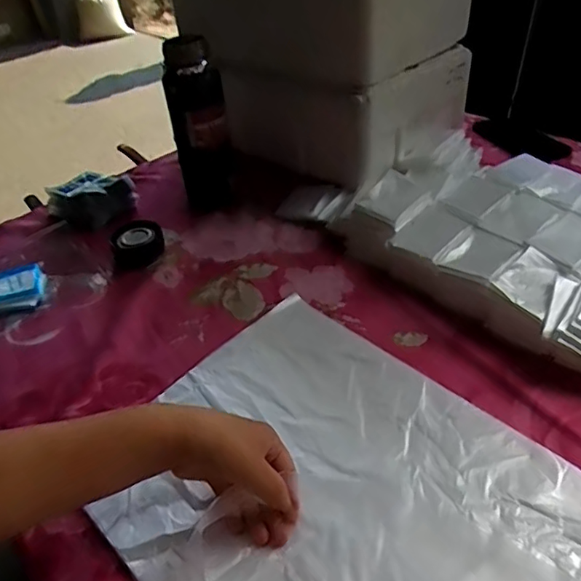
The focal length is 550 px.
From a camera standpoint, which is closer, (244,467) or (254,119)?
(244,467)

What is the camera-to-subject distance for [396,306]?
24.30 inches

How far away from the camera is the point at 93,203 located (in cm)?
72.2

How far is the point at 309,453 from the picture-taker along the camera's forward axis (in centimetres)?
47.5

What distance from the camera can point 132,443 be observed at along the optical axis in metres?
0.370

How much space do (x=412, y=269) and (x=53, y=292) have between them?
1.389ft

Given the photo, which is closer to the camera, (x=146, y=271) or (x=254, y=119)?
(x=146, y=271)

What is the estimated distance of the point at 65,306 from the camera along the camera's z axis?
2.092 feet

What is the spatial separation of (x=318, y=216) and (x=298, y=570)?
1.475ft

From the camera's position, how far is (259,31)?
69.4cm

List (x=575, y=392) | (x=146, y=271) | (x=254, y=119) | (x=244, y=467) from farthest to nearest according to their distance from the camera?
(x=254, y=119) → (x=146, y=271) → (x=575, y=392) → (x=244, y=467)

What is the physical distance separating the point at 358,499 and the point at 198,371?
0.668ft

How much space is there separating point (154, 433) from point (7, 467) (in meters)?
0.090

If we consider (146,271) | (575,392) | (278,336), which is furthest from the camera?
(146,271)

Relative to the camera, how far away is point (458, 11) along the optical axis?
0.759m

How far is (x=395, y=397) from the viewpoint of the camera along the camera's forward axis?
0.516 m

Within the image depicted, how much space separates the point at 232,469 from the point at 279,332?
0.205 meters

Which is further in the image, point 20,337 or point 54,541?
point 20,337

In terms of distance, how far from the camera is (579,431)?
0.479 m

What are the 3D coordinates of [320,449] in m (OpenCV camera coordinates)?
(0.026, 0.140, 0.478)

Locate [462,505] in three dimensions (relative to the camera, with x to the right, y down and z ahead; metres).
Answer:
(0.136, 0.170, 0.432)

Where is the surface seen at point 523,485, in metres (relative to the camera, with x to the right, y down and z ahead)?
(0.188, 0.158, 0.440)

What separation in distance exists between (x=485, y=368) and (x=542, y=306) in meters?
0.084
